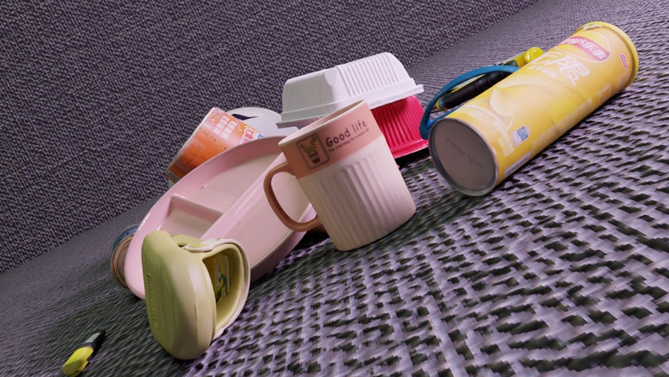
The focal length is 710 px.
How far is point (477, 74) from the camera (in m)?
1.26
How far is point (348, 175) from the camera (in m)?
0.57
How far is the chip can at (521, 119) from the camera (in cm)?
61.1
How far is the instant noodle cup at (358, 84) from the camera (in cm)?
87.1
